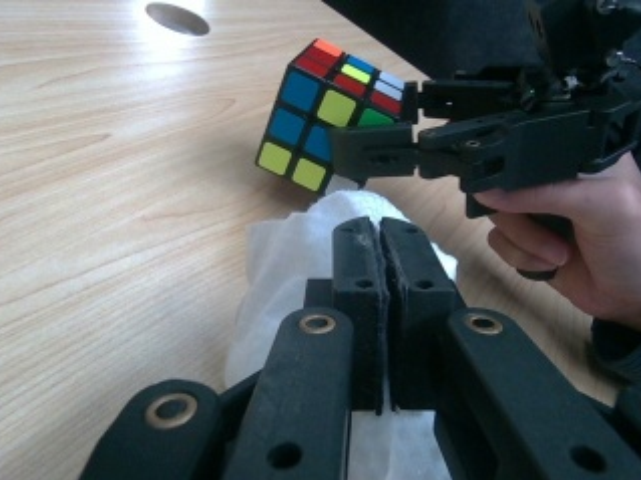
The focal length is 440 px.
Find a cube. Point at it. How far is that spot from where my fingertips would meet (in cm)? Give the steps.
Where the fingertips would meet: pixel (370, 270), depth: about 11.4 cm
Cube: pixel (338, 93), depth: about 19.5 cm
Forward = object depth - fingertip depth = 19.5 - 11.4 = 8.1 cm
Right of the fingertips: about -0.7 cm
Down from the fingertips: about -7.4 cm
Distance = sqrt(forward^2 + right^2 + down^2) = sqrt(8.1^2 + (-0.7)^2 + (-7.4)^2) = 11.0 cm
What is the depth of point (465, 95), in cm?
23.6
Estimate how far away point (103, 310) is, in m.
0.165
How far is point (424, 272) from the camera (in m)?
0.083
